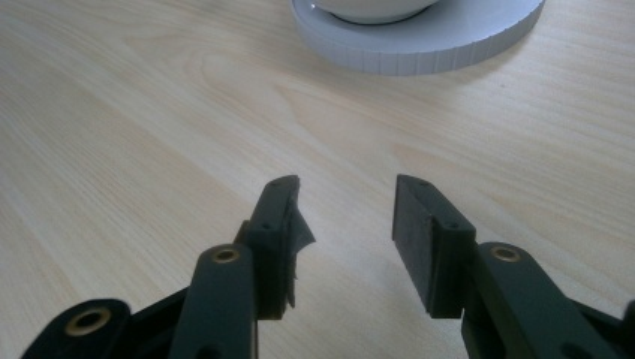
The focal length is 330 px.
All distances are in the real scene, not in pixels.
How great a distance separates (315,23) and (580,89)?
0.149 metres

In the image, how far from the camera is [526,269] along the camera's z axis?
63mm

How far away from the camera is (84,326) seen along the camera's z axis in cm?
5.4

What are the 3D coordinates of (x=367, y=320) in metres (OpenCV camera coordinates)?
(0.019, 0.053, 0.121)

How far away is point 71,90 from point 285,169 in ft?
0.626

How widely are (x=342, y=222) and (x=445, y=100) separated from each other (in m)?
0.087

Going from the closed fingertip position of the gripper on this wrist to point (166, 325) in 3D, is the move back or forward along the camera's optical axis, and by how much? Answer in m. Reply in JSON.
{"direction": "back", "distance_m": 0.049}

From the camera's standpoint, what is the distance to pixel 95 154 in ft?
0.644

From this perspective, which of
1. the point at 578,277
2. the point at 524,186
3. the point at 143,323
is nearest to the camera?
the point at 143,323

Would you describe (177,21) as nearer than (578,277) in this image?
No

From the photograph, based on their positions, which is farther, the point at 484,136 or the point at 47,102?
the point at 47,102

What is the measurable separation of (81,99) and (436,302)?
0.263m

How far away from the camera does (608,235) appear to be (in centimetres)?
12.3

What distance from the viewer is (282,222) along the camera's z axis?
7.7 centimetres

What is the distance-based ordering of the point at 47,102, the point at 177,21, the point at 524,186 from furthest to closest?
the point at 177,21 → the point at 47,102 → the point at 524,186

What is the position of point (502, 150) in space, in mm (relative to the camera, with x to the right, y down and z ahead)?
(86, -14, 150)

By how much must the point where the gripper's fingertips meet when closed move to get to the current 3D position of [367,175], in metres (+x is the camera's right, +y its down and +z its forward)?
(0.015, -0.008, 0.043)

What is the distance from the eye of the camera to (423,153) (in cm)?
15.6

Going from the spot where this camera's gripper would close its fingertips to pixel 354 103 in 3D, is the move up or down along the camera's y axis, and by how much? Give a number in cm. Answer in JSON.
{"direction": "up", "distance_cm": 4.9}

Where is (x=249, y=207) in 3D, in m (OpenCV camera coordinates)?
(-0.033, 0.013, 0.157)

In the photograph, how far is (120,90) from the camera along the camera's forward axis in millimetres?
228

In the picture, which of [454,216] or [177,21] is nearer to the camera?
[454,216]

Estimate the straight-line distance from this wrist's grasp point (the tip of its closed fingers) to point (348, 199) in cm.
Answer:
3.8

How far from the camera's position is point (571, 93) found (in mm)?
161

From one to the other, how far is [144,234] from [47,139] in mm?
119

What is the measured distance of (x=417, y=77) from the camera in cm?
18.5

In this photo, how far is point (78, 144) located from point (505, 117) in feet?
0.813
